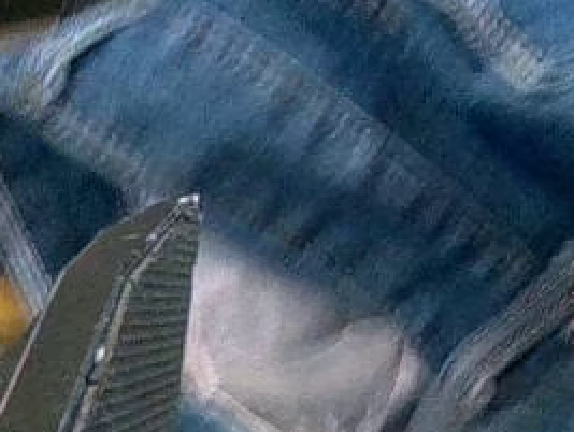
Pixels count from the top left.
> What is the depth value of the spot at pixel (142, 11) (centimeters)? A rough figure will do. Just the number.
19
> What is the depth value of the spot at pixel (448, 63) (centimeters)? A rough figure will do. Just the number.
16
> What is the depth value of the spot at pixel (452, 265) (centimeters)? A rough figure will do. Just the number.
19
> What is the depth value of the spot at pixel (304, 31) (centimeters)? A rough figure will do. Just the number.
18
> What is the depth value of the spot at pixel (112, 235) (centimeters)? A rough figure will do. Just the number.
10
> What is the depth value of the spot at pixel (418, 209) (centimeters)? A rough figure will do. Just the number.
18
